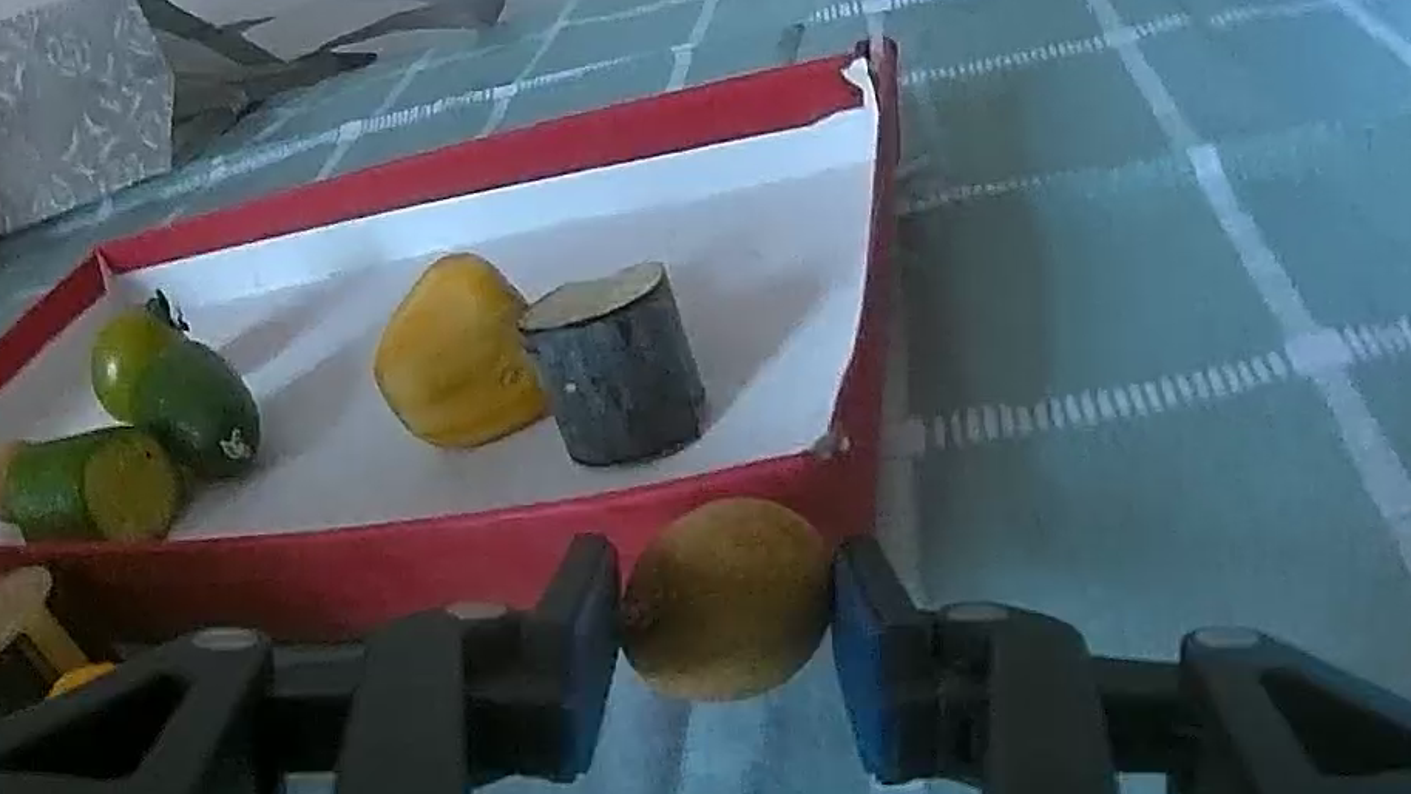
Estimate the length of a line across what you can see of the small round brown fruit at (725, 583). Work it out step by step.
True span ≈ 2.3 cm
Edges: (725, 499), (725, 698)
Span in pixels = 698 - 499 = 199 px
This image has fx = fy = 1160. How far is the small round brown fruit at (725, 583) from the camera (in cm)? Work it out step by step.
Distance from the camera = focal length × true span / span in pixels = 1160 × 2.3 / 199 = 13.4 cm
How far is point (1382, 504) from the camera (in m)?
0.175
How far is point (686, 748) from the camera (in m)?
0.177
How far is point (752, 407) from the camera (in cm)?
25.5
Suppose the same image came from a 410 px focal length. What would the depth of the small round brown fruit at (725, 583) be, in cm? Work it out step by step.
Distance from the camera = focal length × true span / span in pixels = 410 × 2.3 / 199 = 4.7 cm
